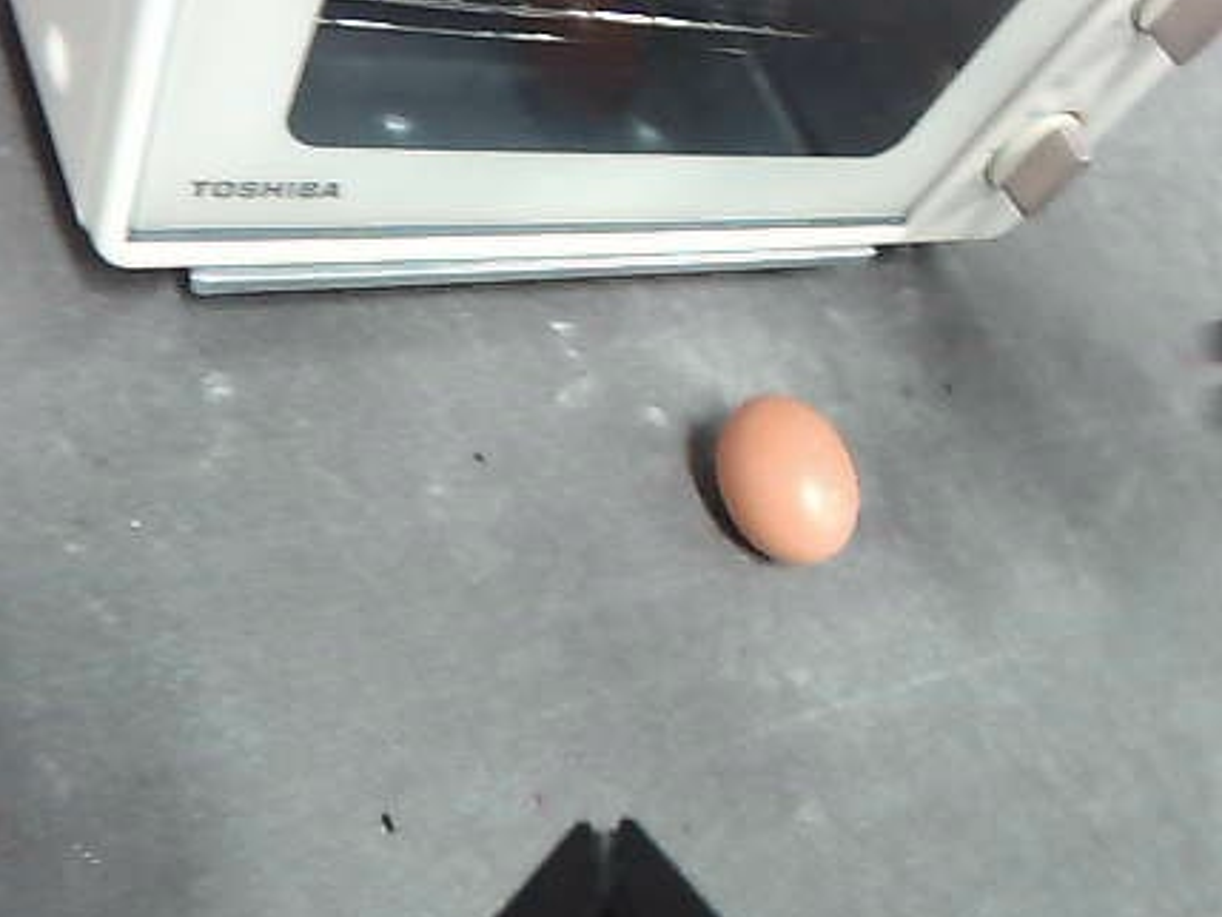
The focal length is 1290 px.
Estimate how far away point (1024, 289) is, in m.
0.583
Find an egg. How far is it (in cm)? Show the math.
Pixel: (787, 477)
Edges: (736, 405), (824, 558)
Span in the image = sqrt((824 - 736)^2 + (558 - 405)^2) = 177 px
Real span ≈ 5.9 cm
Depth = focal length * real span / span in the image = 1290 * 5.9 / 177 = 43.0 cm
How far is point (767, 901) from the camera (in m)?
0.368
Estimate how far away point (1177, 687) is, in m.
0.492
